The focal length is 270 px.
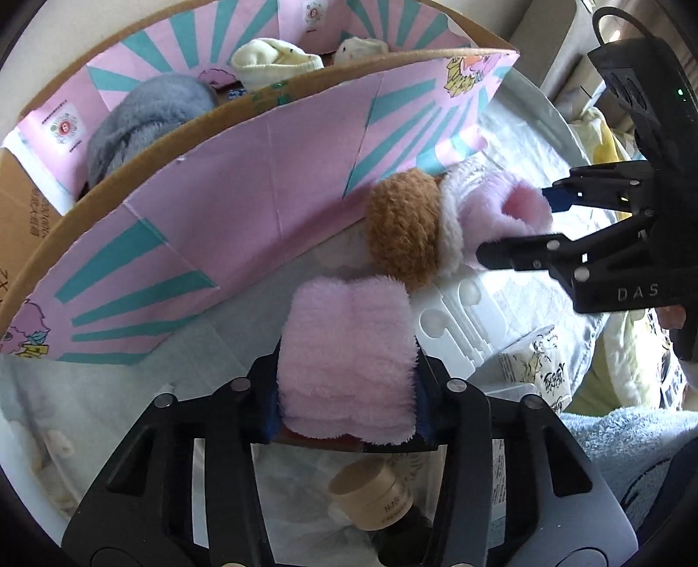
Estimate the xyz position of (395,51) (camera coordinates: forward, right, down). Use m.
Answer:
(0.183, 0.044, -0.208)

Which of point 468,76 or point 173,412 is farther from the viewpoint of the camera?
point 468,76

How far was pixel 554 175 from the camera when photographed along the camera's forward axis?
229 mm

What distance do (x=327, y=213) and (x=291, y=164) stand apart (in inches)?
2.07

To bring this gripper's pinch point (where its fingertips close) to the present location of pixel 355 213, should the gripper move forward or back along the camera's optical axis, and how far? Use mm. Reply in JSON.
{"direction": "forward", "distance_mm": 28}

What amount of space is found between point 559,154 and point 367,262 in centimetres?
32.4

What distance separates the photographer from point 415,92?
0.093 m

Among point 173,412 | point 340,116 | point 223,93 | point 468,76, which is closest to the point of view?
point 173,412

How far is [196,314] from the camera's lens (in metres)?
0.128

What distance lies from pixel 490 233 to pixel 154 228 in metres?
0.146

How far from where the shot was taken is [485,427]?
0.056 meters

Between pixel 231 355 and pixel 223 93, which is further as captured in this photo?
pixel 223 93

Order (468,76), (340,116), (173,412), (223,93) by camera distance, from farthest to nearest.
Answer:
(223,93)
(468,76)
(340,116)
(173,412)

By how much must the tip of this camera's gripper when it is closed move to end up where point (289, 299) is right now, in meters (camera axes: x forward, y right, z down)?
(0.012, -0.032, -0.021)

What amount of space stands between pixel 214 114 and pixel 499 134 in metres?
0.290

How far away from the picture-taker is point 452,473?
45 millimetres

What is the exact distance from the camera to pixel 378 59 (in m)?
0.067

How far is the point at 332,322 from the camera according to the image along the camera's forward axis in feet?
0.325

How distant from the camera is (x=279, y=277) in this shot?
0.478ft

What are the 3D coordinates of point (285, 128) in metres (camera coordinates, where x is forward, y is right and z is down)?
(0.070, -0.019, -0.043)

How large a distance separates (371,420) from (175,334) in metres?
0.116

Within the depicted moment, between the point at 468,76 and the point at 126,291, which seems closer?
the point at 126,291

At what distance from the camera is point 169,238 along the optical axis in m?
0.072

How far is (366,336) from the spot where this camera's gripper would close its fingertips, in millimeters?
38

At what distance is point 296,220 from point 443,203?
0.243 feet

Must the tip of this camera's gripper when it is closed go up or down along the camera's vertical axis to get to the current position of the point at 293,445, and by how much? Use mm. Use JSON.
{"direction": "down", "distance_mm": 57}

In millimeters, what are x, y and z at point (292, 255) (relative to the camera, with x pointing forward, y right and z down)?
(148, -32, -10)
